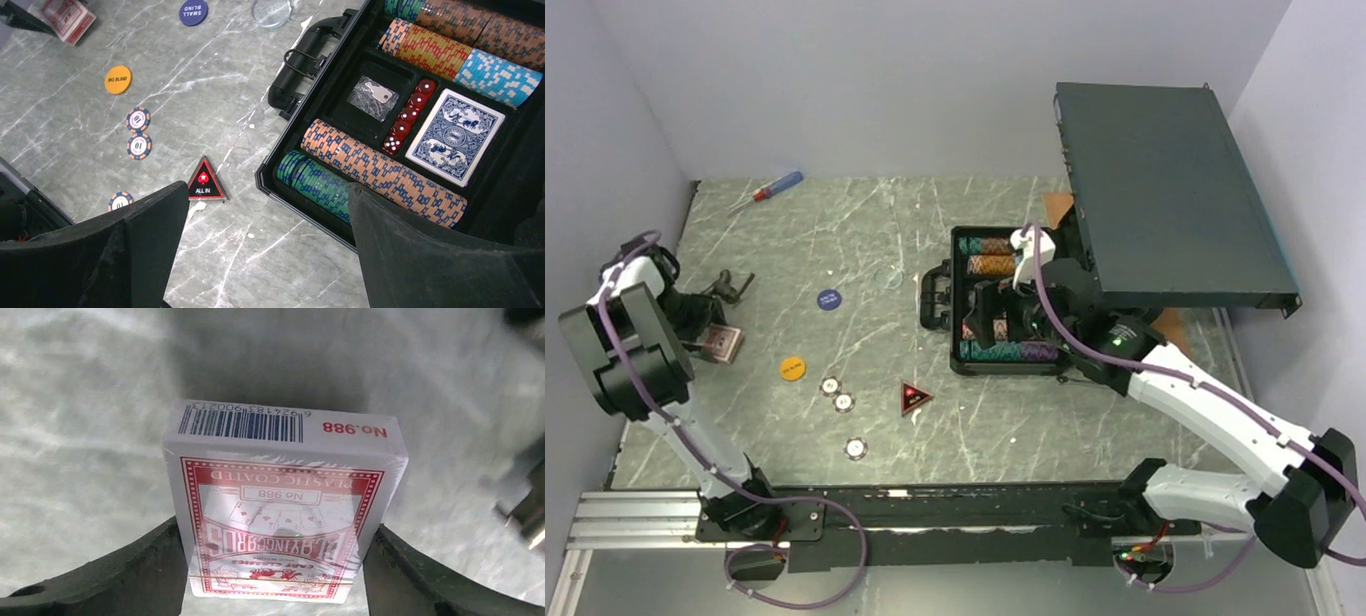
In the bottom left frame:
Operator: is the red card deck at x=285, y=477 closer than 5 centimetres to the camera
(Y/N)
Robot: N.
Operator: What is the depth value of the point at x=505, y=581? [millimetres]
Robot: 214 millimetres.
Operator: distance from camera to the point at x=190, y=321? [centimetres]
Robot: 10.3 centimetres.
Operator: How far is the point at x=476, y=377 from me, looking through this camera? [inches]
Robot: 4.6 inches.
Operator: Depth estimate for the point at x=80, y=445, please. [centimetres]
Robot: 13.1 centimetres.
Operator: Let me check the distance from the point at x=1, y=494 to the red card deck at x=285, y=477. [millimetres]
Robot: 113 millimetres.
